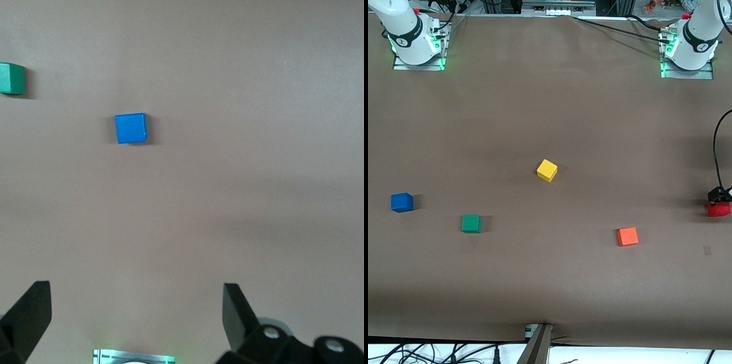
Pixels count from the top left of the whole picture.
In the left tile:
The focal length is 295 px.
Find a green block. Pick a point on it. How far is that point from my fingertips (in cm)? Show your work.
Where the fingertips would meet: at (140, 290), depth: about 16.4 cm
Green block: at (2, 78), depth: about 48.8 cm
Forward = object depth - fingertip depth = 48.8 - 16.4 = 32.4 cm
Right of the fingertips: about -25.3 cm
Down from the fingertips: about -23.6 cm
Distance = sqrt(forward^2 + right^2 + down^2) = sqrt(32.4^2 + (-25.3)^2 + (-23.6)^2) = 47.4 cm
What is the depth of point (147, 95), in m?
0.54
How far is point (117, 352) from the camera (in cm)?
68.8
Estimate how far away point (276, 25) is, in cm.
50.4
